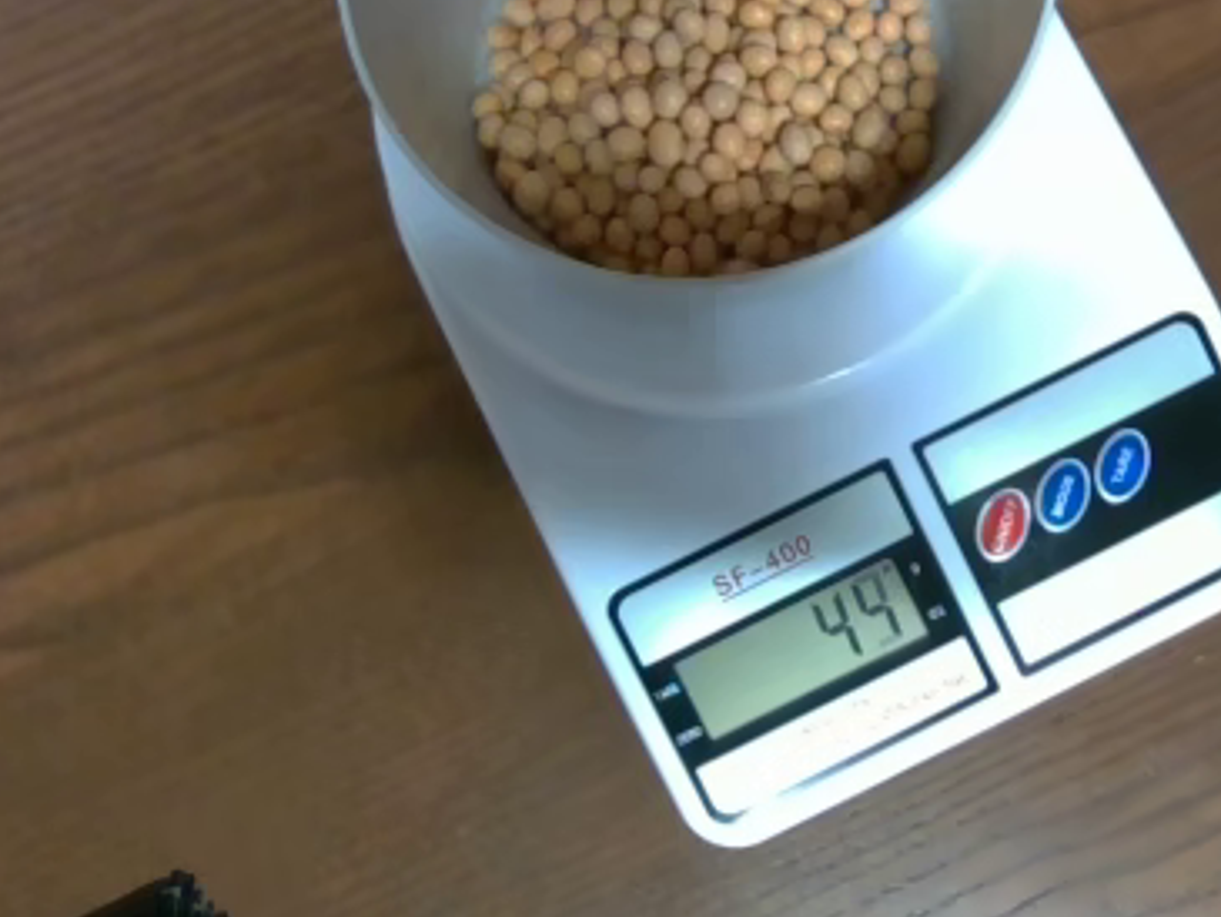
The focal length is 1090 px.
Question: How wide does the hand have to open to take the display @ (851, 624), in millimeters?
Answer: Maybe 19 mm.

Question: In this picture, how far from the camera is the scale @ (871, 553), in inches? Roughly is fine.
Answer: The camera is 9 in from the scale @ (871, 553).

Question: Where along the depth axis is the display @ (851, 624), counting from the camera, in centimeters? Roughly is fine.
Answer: Its depth is about 23 cm.

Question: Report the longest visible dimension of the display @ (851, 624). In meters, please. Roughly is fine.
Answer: Best guess, 0.05 m.

